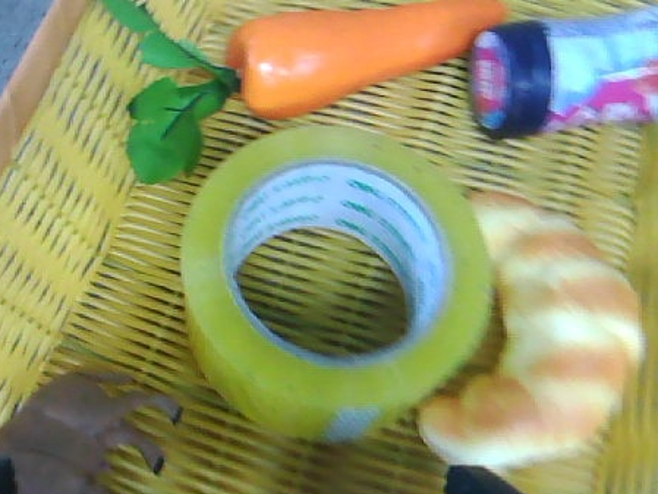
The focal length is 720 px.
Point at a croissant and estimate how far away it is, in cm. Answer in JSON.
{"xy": [544, 343], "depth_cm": 26.2}
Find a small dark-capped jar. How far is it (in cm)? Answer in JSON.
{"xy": [581, 66], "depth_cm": 29.8}
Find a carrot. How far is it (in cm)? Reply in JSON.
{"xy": [346, 50], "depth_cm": 31.0}
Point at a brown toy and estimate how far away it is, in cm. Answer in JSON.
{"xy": [69, 471], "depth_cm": 24.2}
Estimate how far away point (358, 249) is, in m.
0.31
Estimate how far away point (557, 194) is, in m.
0.32
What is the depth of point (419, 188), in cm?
27.2
